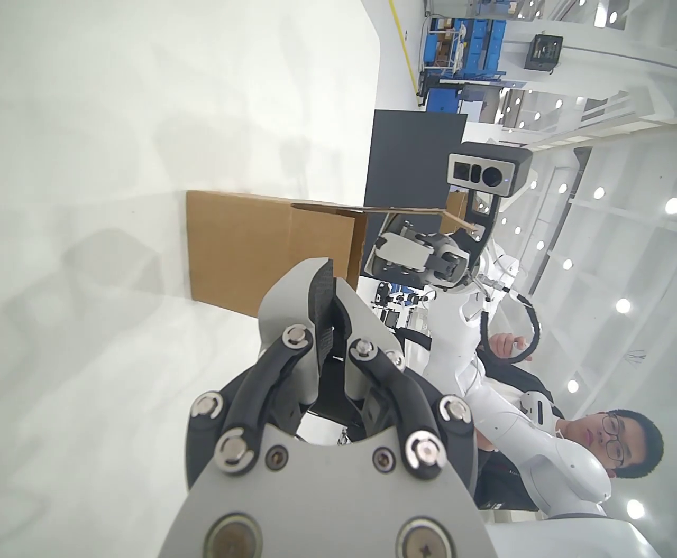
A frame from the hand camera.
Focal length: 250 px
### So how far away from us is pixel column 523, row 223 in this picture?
715.3 cm.

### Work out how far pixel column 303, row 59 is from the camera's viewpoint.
25.7 cm.

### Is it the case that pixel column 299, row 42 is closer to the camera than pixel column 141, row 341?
No.

